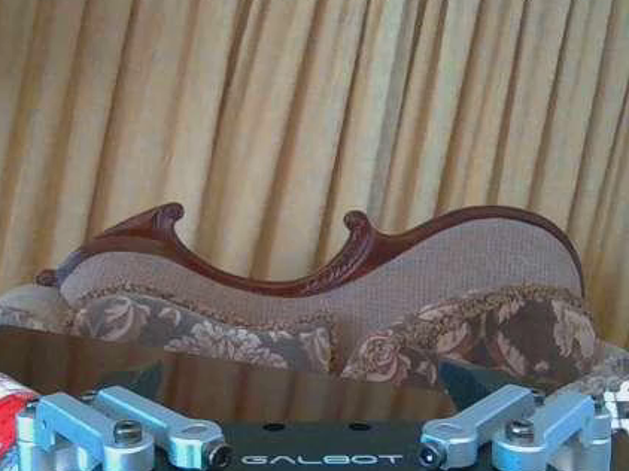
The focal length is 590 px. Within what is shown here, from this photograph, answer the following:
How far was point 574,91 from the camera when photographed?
99.63 inches

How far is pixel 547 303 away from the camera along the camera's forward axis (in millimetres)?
1680

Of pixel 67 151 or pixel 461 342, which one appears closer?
pixel 461 342

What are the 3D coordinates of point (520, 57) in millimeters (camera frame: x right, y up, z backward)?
(853, 740, -2491)

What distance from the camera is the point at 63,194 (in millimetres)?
2155

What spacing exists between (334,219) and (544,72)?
3.599ft

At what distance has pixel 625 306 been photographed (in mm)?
2590

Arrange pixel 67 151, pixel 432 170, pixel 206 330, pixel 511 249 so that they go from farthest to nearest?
pixel 432 170, pixel 67 151, pixel 511 249, pixel 206 330

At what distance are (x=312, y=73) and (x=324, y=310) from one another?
104.9cm

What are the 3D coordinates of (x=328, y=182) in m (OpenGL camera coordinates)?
(0.053, 0.208, -2.322)

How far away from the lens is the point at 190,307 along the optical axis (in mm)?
1535

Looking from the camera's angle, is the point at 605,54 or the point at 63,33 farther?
the point at 605,54

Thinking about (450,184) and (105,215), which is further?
(450,184)

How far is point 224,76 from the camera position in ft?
7.214

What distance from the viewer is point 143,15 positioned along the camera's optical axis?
7.054ft

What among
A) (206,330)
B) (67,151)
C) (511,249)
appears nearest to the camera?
(206,330)

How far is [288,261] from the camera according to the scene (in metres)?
2.333

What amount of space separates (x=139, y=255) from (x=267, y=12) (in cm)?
113.3

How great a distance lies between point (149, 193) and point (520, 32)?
5.427 ft

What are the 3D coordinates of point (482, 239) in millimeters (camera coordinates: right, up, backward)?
(523, -12, -1880)

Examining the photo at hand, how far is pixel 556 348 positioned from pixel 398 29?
1.343 m

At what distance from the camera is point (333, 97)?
230.1 centimetres

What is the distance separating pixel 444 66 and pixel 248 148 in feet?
2.828
